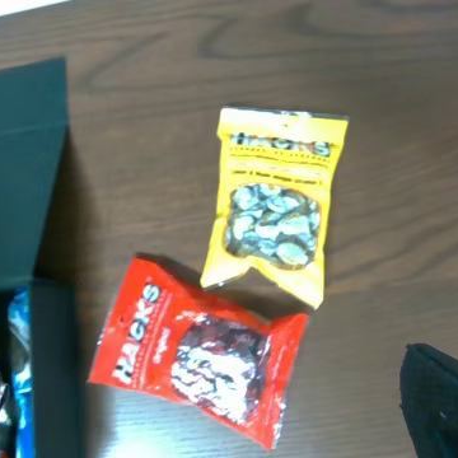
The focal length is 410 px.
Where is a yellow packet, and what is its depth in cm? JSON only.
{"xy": [283, 145], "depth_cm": 36.9}
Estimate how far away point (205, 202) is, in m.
0.396
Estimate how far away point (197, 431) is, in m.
0.362
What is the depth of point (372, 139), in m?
0.382
